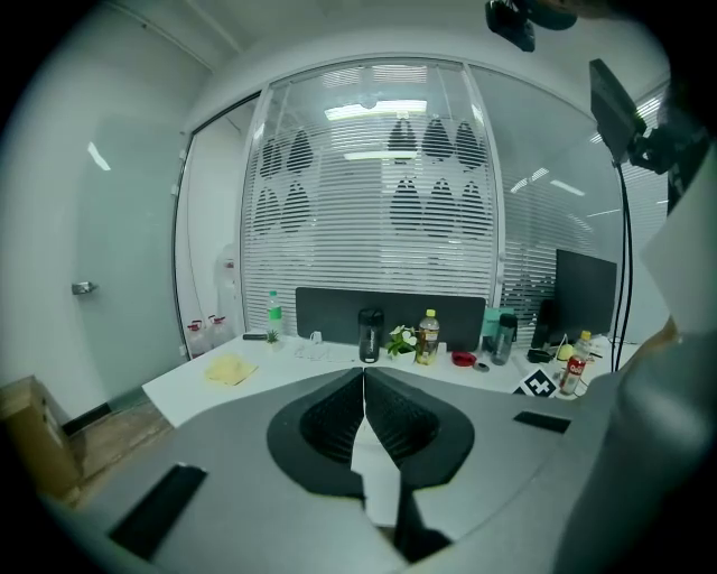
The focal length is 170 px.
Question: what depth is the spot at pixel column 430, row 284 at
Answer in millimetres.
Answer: 666mm

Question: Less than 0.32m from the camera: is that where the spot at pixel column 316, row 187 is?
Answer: nope

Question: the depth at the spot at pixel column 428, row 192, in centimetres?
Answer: 63.4cm

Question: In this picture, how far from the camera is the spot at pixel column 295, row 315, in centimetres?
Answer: 76.4cm

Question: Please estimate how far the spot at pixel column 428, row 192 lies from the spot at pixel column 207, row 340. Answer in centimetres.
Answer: 203.4cm

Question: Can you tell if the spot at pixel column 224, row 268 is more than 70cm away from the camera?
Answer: yep

